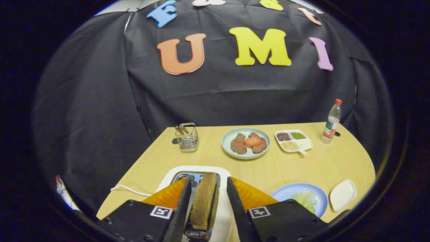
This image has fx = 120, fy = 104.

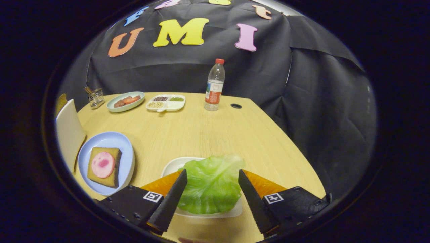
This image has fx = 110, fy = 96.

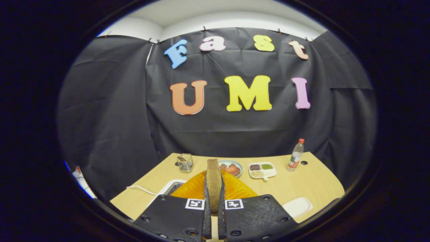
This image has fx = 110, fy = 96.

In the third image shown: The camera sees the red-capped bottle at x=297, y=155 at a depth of 443 millimeters.
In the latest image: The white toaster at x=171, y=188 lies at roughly 256 millimeters from the camera.
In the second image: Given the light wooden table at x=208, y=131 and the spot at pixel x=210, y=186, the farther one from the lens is the light wooden table at x=208, y=131.
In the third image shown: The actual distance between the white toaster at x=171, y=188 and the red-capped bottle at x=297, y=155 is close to 603 millimeters.
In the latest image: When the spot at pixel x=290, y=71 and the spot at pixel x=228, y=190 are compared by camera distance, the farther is the spot at pixel x=290, y=71.
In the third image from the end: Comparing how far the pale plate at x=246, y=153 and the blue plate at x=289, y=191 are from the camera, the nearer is the blue plate.
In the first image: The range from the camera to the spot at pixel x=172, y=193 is 93 millimeters.
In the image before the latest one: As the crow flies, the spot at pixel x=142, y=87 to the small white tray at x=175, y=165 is 705 millimeters.
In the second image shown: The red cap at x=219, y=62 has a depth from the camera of 326 millimeters.
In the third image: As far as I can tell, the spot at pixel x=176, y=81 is 818 millimeters from the camera.
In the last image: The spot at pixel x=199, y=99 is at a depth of 815 millimeters.
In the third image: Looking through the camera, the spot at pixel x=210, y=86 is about 797 millimeters away.
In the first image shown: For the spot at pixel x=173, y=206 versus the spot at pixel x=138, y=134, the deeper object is the spot at pixel x=138, y=134.
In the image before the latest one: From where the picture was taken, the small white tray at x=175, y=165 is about 191 millimeters away.
